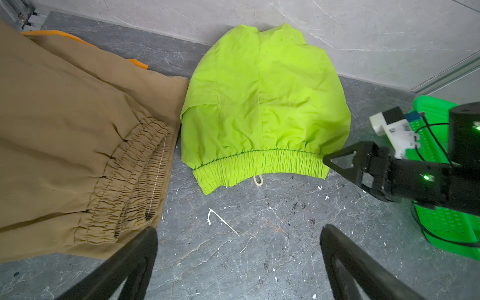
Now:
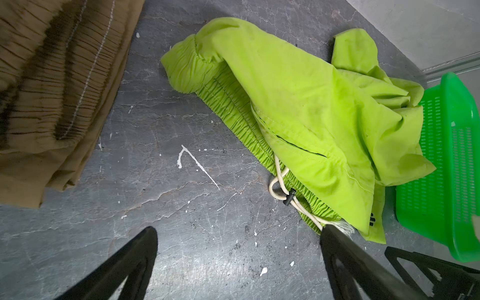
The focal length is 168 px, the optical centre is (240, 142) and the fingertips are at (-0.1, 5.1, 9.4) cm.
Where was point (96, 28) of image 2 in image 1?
[158, 153]
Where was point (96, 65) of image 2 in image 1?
[159, 173]
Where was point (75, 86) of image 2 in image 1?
[149, 188]
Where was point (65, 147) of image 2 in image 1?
[148, 224]
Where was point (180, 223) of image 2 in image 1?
[214, 265]
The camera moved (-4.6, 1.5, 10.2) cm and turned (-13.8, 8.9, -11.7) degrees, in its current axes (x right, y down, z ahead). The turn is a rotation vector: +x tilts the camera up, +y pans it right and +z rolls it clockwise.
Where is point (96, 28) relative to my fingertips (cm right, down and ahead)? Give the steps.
Same point in image 1: (158, 153)
Lens distortion: small, but non-square pixels can throw off triangulation
Depth by eye ≈ 15.0 cm
Right of the camera ≈ -12.9 cm
Down from the camera ≈ -9.6 cm
From the fingertips = (right, down, depth) - fingertips = (-12.9, -9.6, 15.0) - (-0.1, 5.1, 9.4) = (-12.8, -14.7, 5.6) cm
Between the fingers? no
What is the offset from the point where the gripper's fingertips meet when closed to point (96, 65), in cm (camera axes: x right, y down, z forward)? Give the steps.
Same point in image 1: (159, 173)
Lens distortion: small, but non-square pixels can throw off triangulation
Depth by eye ≈ 15.0 cm
Right of the camera ≈ -12.8 cm
Down from the camera ≈ -6.5 cm
From the fingertips = (right, down, depth) - fingertips = (-12.8, -6.5, 15.0) - (-0.1, 5.1, 9.4) = (-12.7, -11.6, 5.6) cm
Between the fingers? no
